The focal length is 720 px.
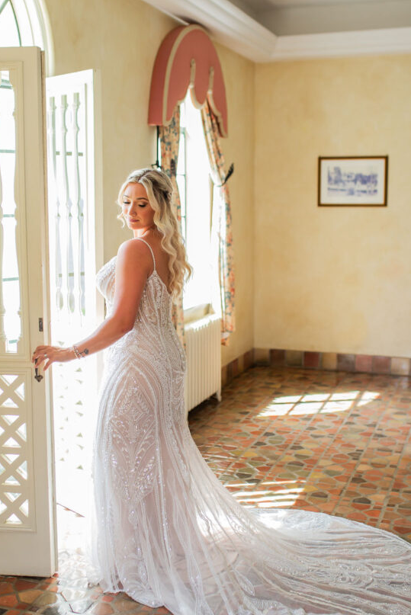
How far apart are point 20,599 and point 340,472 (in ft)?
7.73

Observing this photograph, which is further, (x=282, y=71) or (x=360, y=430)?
(x=282, y=71)

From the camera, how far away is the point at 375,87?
24.3ft

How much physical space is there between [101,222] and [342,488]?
7.28 ft

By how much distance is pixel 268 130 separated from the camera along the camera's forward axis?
7870 millimetres

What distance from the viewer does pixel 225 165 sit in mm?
6979

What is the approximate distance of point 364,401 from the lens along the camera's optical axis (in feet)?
21.5

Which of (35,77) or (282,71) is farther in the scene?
(282,71)

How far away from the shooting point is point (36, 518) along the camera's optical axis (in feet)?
11.1

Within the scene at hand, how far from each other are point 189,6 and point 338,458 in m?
3.44

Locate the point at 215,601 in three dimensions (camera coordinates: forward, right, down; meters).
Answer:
(3.05, 0.04, 1.23)

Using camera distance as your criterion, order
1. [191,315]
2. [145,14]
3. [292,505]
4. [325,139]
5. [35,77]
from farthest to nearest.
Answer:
[325,139], [191,315], [145,14], [292,505], [35,77]

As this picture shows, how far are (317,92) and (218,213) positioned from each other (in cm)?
203

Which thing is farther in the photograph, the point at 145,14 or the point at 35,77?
the point at 145,14

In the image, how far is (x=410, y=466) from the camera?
193 inches

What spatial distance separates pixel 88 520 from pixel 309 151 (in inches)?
209

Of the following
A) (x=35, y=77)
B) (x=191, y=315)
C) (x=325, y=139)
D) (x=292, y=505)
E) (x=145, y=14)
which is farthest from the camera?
(x=325, y=139)

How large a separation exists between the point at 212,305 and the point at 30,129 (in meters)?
3.75

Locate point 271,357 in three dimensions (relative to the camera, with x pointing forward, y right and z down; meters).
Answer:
(8.11, 0.73, 0.56)

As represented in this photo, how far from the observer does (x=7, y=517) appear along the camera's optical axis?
134 inches

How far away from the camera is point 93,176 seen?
3.85 metres

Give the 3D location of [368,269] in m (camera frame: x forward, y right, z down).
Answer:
(7.66, 1.72, -0.40)

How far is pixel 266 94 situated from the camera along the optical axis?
7.83m
